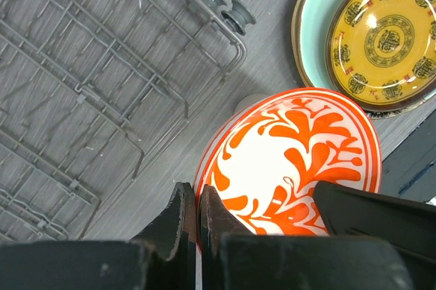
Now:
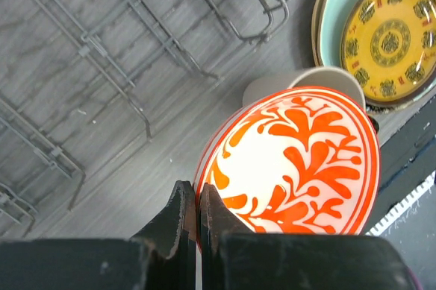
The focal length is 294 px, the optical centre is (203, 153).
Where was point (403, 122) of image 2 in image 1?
[423, 118]
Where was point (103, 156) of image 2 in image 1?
[114, 183]
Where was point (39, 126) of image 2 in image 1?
[58, 163]
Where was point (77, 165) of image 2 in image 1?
[93, 193]
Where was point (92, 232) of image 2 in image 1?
hidden
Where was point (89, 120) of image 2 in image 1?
[97, 154]
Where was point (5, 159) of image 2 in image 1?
[37, 192]
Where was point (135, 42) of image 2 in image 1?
[124, 83]
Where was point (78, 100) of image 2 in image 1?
[85, 138]
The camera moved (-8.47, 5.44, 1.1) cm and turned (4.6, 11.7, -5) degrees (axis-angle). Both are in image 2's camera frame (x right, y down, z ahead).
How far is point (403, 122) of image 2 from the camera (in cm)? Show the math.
Match in image 1: (423, 118)
Lens distortion: small
Without the rotation = (423, 118) rotated by (-4.6, -11.7, 5) degrees = (341, 159)
Parallax in x = 341 - 403 = -62 px
Pixels from centre = 341 - 203 = 138 px
Depth = (focal length * move right - pixels from centre * move ahead) / parallax = (294 * (-8.47) - 138 * 1.1) / (-62) = (-2490.18 - 151.8) / (-62) = -2641.98 / (-62) = 42.6 cm
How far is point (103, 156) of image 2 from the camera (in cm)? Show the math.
Match in image 1: (114, 183)
Lens distortion: small
Without the rotation = (114, 183) rotated by (-4.6, -11.7, 5) degrees = (38, 199)
Parallax in x = 38 - 103 = -65 px
Pixels from centre = 38 - 203 = -165 px
Depth = (focal length * move right - pixels from centre * move ahead) / parallax = (294 * (-8.47) - (-165) * 1.1) / (-65) = (-2490.18 - (-181.5)) / (-65) = -2308.68 / (-65) = 35.5 cm
